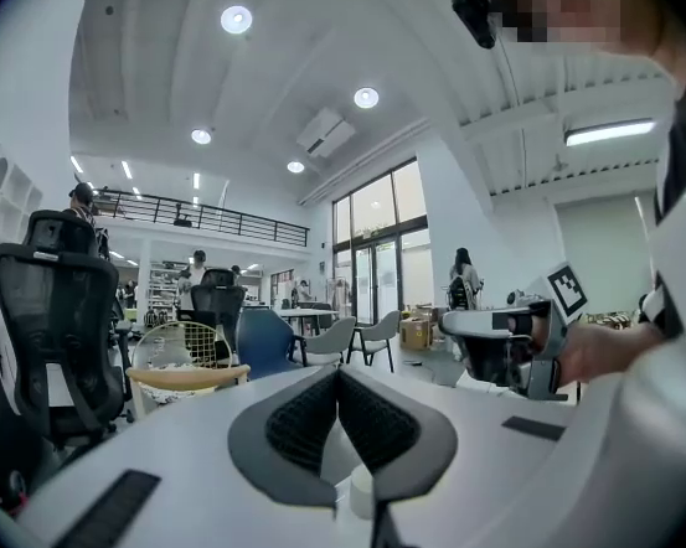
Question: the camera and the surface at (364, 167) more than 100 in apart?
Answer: yes

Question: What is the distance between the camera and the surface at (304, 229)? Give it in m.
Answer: 6.999 m

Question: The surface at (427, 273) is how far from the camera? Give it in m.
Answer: 4.007 m

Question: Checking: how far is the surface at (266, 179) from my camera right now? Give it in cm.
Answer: 593.5 cm

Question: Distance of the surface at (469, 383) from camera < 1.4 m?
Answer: yes

